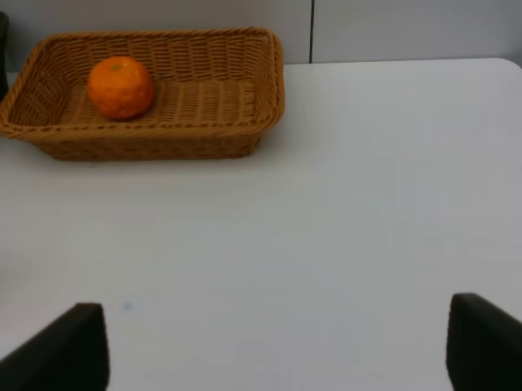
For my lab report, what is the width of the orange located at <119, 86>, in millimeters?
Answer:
73 millimeters
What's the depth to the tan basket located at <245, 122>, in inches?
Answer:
19.2 inches
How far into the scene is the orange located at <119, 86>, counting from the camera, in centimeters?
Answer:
55.7 centimeters
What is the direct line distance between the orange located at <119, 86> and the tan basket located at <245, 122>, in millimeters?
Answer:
167 millimeters
